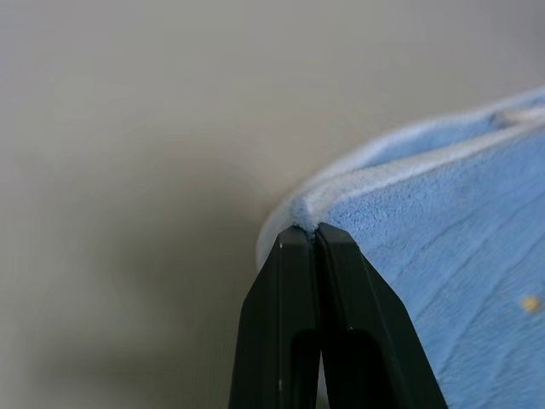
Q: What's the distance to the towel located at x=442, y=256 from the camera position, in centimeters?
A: 11.6 cm
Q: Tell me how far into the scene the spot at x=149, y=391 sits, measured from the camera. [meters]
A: 0.095 m
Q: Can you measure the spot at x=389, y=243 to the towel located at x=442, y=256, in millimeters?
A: 21 mm
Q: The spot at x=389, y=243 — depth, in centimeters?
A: 11.2 cm
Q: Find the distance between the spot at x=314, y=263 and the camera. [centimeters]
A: 7.7 cm
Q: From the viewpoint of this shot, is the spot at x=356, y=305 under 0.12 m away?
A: yes
